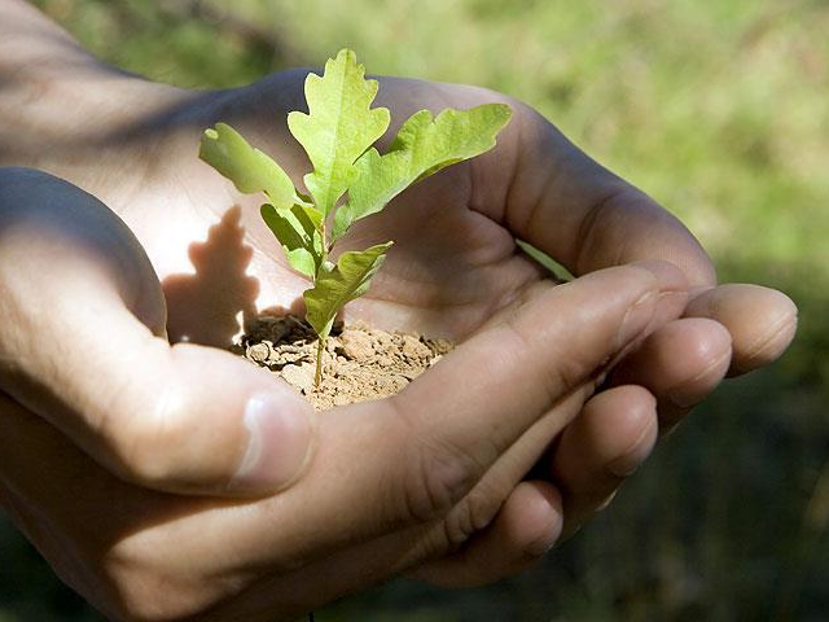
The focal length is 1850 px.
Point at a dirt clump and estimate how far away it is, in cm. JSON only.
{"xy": [343, 359], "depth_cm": 45.2}
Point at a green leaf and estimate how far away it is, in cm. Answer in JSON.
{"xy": [419, 157], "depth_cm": 42.4}
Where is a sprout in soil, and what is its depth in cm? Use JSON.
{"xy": [345, 176], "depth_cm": 43.9}
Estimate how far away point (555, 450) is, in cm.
43.2
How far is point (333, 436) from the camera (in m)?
0.39
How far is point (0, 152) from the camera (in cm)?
53.4
